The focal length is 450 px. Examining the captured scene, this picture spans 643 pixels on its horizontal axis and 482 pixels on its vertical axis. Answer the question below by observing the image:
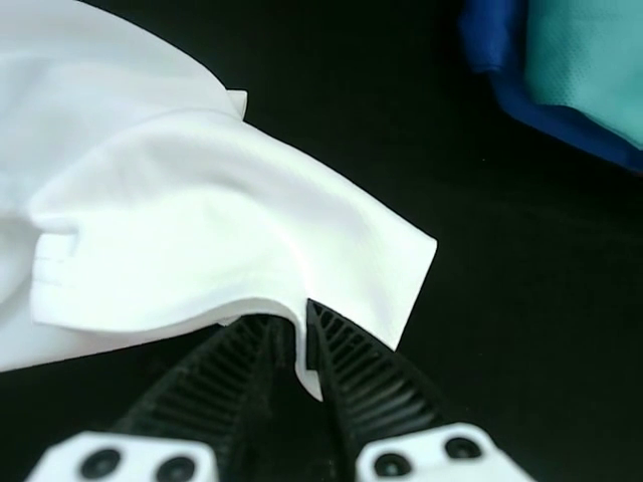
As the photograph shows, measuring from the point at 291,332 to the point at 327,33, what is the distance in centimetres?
13.7

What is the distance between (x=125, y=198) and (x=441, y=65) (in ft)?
0.482

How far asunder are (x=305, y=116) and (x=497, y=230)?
4.00 inches

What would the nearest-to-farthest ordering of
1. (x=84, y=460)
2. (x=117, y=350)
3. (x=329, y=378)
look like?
(x=84, y=460), (x=329, y=378), (x=117, y=350)

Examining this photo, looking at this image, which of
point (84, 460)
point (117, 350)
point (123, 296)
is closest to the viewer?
point (84, 460)

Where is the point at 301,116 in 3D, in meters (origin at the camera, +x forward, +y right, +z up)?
(0.199, -0.014, 0.055)

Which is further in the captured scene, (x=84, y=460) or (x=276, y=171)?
(x=276, y=171)

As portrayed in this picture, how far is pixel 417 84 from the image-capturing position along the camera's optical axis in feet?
0.669

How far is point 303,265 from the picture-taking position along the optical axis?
0.488 ft

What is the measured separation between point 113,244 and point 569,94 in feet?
0.508

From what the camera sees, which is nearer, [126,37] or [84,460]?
[84,460]

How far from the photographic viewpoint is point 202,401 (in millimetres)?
90

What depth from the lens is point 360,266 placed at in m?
0.157

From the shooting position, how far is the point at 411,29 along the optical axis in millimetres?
203

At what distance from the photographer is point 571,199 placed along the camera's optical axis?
214mm

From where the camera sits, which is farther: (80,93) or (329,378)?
(80,93)

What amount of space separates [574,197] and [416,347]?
0.337 ft

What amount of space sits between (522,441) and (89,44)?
0.241 meters

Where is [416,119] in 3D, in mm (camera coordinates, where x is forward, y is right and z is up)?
(204, 37, 55)

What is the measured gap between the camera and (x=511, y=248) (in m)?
0.211

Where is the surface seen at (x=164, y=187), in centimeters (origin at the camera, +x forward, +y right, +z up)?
(13.6, -5.1, 1.6)

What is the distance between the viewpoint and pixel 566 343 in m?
0.216

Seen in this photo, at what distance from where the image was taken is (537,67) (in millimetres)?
162
